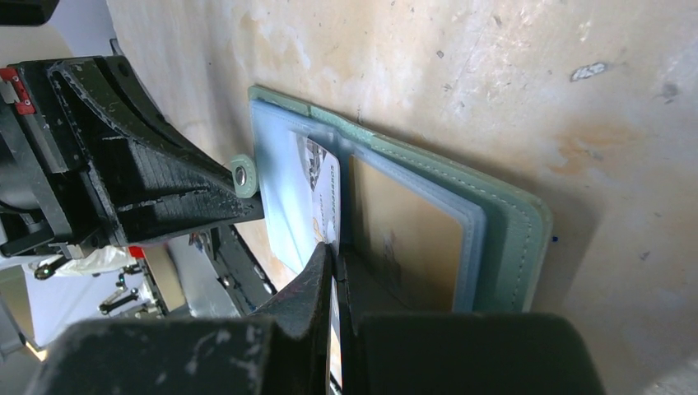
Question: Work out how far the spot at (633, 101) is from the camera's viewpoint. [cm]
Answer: 6.2 centimeters

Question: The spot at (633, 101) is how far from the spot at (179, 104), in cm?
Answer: 34.5 centimeters

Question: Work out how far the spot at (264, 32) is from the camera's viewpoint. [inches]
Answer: 6.3 inches

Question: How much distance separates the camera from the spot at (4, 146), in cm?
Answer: 17.6 centimeters

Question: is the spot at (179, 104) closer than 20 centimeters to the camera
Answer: no

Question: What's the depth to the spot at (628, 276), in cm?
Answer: 7.2 centimeters

